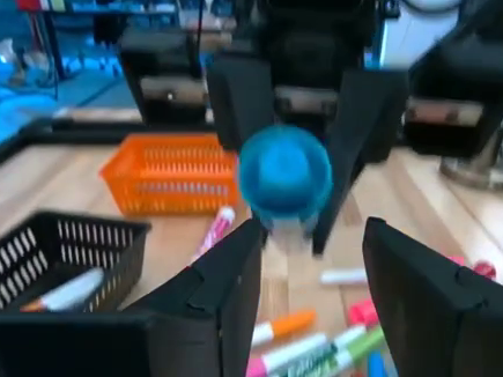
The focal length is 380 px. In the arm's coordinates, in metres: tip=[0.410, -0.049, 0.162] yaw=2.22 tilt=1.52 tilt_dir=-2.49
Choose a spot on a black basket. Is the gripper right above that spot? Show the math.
Black basket: at (61, 244)
Spot straight below the gripper: (315, 237)
Gap right in the image ≈ -0.211 m
Gap up in the image ≈ 0.189 m
Image right, in the arm's axes = (cos(yaw), sin(yaw)) = (cos(2.22), sin(2.22)) = (-0.605, 0.797)
Image up, in the arm's axes = (-sin(yaw), cos(yaw)) = (-0.797, -0.605)
Move = gap right × image right + gap up × image up = -0.211 × (-0.605, 0.797) + 0.189 × (-0.797, -0.605) = (-0.023, -0.283) m
Goal = tip + move = (0.410, -0.049) + (-0.023, -0.283) = (0.387, -0.332) m
Distance to move = √((-0.023)² + (-0.283)²) = 0.284 m
Lined up (within 0.02 m)? 0.284 ≥ 0.02, so no
